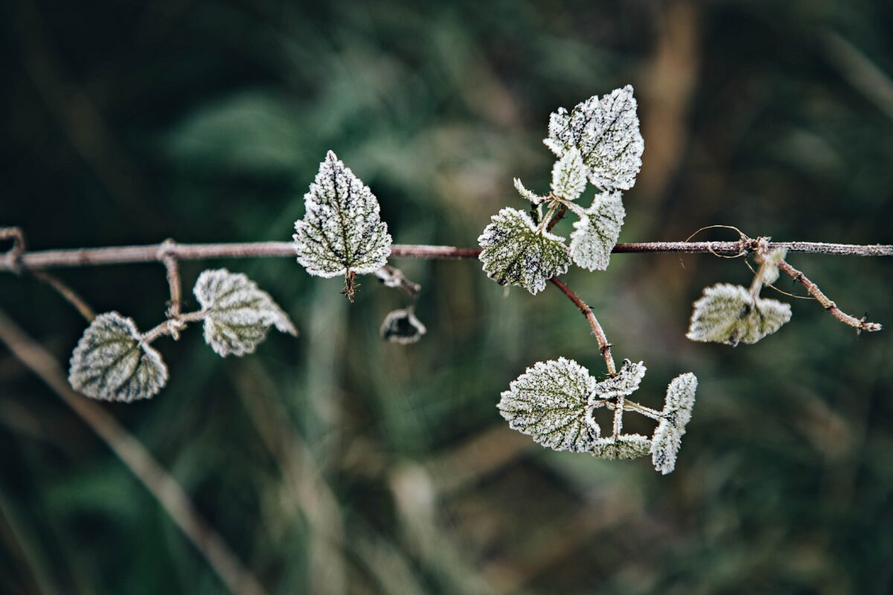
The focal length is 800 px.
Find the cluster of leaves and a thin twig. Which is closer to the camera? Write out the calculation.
Cluster of leaves: at (144, 367), depth ≈ 20.1 cm
Thin twig: at (827, 301), depth ≈ 17.4 cm
Depths: 17.4 < 20.1
Answer: thin twig
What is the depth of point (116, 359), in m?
0.201
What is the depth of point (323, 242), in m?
0.181
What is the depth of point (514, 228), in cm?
17.7
